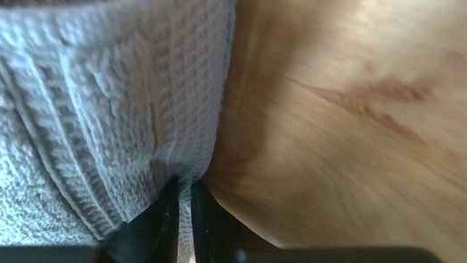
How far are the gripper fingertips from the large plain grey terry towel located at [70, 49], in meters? Approximately 0.096 meters.
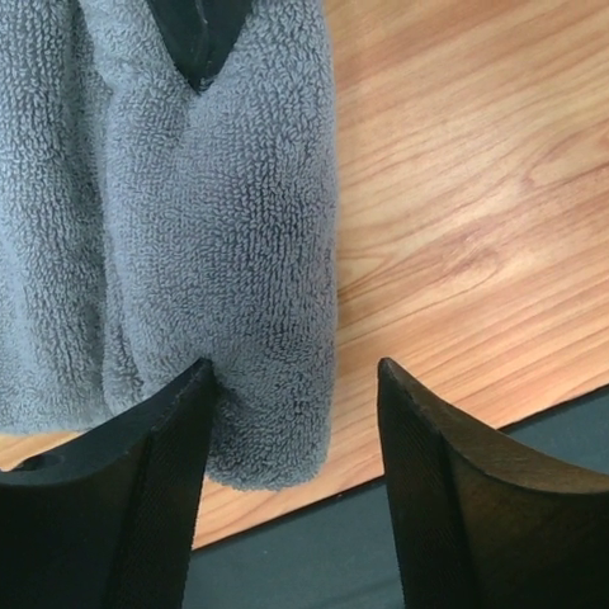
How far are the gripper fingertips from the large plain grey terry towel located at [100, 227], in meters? Approximately 0.076 meters.
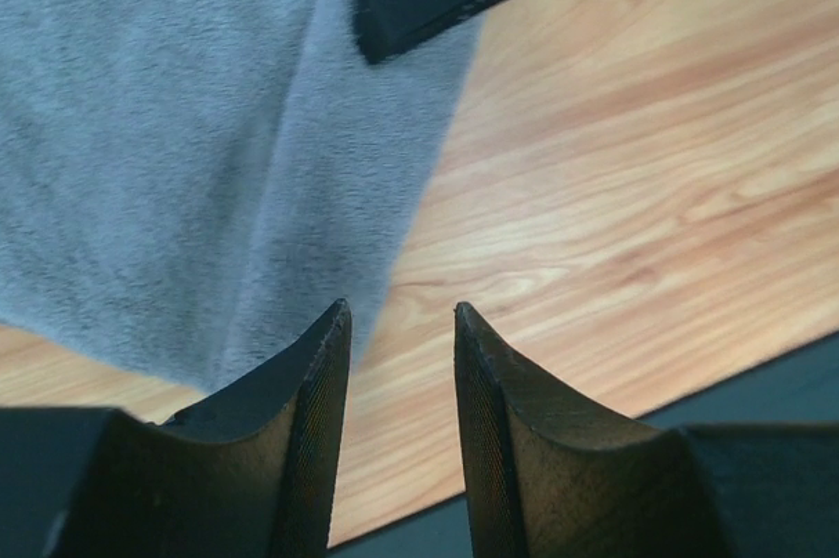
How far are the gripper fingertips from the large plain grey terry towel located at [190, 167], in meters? Approximately 0.081 meters.
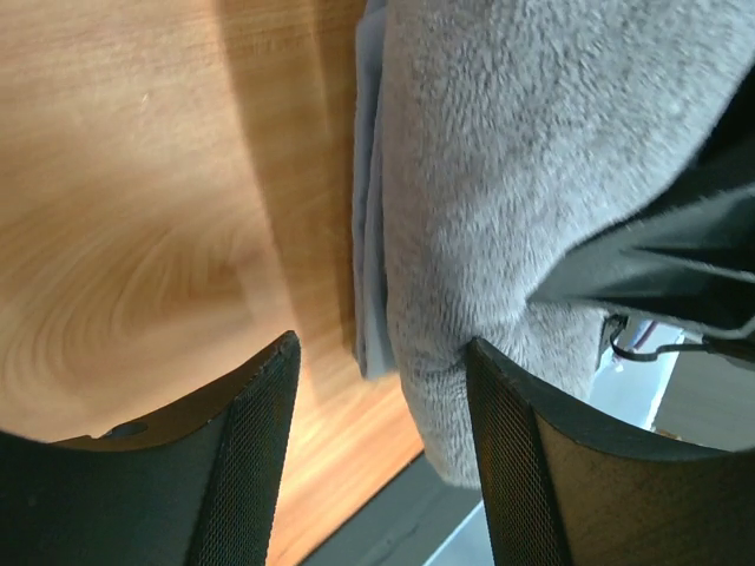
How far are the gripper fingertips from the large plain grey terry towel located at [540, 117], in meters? Approximately 0.082 meters.
